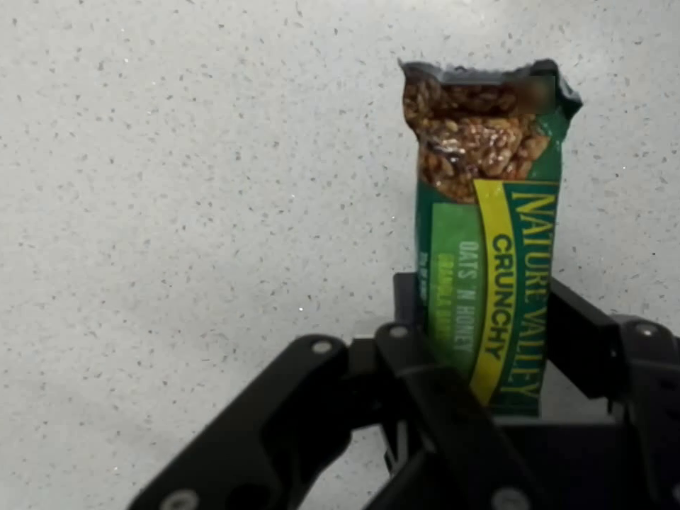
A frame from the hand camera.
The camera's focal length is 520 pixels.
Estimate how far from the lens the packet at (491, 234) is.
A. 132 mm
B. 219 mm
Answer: A
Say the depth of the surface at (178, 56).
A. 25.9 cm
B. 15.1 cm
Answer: A
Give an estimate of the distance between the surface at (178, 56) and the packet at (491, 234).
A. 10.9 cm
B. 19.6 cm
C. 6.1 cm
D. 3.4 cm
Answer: B
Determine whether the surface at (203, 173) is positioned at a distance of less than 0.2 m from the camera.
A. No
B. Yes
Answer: A
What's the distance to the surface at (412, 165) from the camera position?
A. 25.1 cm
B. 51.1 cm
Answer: A
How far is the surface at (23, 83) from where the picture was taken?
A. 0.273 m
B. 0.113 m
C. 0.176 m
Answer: A
